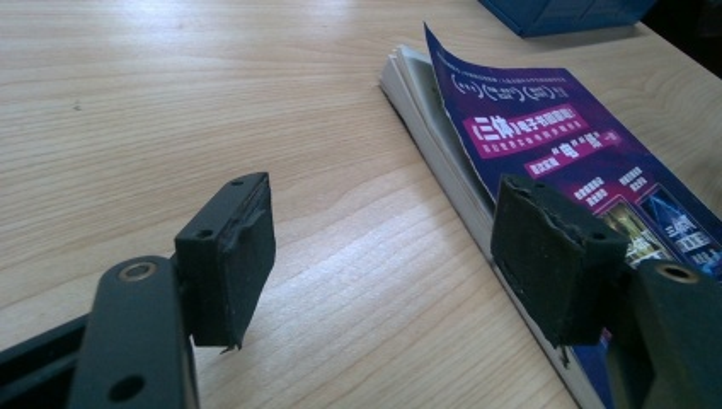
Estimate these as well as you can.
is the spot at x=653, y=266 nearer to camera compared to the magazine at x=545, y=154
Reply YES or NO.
YES.
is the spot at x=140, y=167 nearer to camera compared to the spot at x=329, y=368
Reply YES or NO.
NO.
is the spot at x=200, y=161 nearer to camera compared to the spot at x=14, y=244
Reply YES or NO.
NO.
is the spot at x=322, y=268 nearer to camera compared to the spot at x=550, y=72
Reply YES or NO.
YES.
